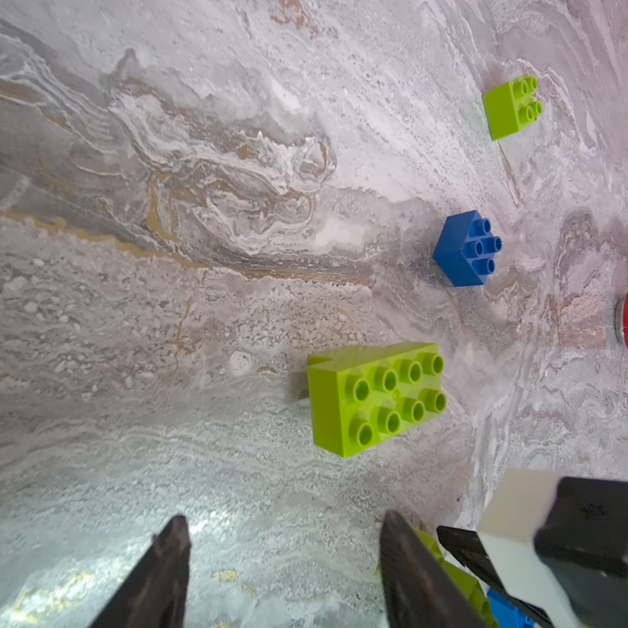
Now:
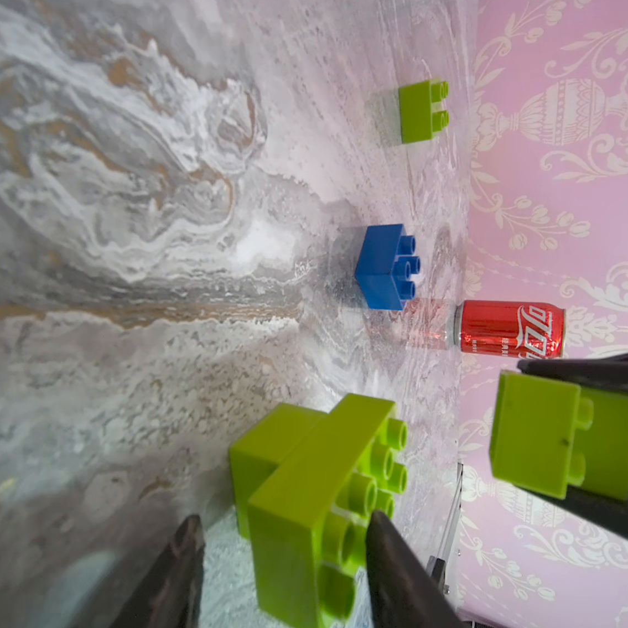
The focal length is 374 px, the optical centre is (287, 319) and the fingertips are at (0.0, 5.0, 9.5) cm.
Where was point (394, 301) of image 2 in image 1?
[473, 277]
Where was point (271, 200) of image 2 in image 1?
[342, 204]
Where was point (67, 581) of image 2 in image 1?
[222, 399]
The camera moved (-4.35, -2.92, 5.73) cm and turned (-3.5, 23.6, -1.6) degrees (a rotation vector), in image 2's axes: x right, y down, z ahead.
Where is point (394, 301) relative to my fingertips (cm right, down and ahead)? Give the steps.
Match in image 1: (473, 277)
Lens distortion: small
Corrected for the turn = (473, 277) rotated by (3.5, -23.6, 1.6) degrees = (308, 262)
Parallax in x = 308 − 394 = -86 px
Pixels from centre = 308 − 287 = 21 px
Depth = (focal length × move right − pixels from centre × move ahead) ÷ parallax = (374 × (-4.35) − 21 × 5.73) ÷ (-86) = (-1626.9 − 120.33) ÷ (-86) = -1747.23 ÷ (-86) = 20.3 cm
Right of the camera = (x − centre x) × depth ÷ focal length = (394 − 287) × 20.3 ÷ 374 = 5.8 cm
Down from the camera = (y − centre y) × depth ÷ focal length = (301 − 319) × 20.3 ÷ 374 = -1.0 cm
Offset = (right, down, depth) − fingertips = (5.8, -1.0, 20.3) − (0.0, 5.0, 9.5) = (5.8, -6.0, 10.8) cm
Would closing now pinch that exact spot? no
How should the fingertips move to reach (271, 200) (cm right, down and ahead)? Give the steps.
Match in image 1: (342, 204)
Lens distortion: small
Corrected for the turn = (342, 204) rotated by (3.5, -23.6, 1.6) degrees = (188, 175)
Parallax in x = 188 − 271 = -83 px
Pixels from centre = 188 − 287 = -99 px
Depth = (focal length × move right − pixels from centre × move ahead) ÷ parallax = (374 × (-4.35) − (-99) × 5.73) ÷ (-83) = (-1626.9 − (-567.27)) ÷ (-83) = -1059.63 ÷ (-83) = 12.8 cm
Right of the camera ≈ -0.5 cm
Down from the camera ≈ -3.8 cm
Offset = (right, down, depth) − fingertips = (-0.5, -3.8, 12.8) − (0.0, 5.0, 9.5) = (-0.5, -8.8, 3.3) cm
Would closing now pinch that exact spot? no
